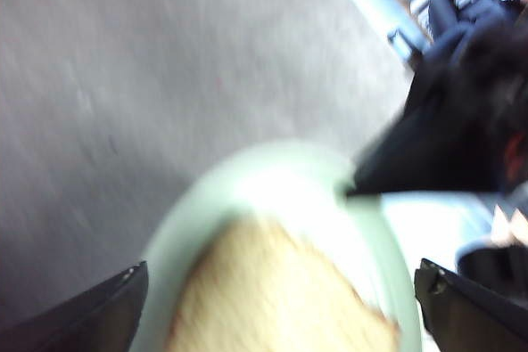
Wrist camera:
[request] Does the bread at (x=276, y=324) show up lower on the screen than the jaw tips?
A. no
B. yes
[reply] B.
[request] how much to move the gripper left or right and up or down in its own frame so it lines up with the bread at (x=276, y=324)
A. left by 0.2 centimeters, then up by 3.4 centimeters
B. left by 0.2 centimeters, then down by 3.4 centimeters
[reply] B.
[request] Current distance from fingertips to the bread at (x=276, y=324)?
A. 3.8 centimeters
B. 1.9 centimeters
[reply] A.
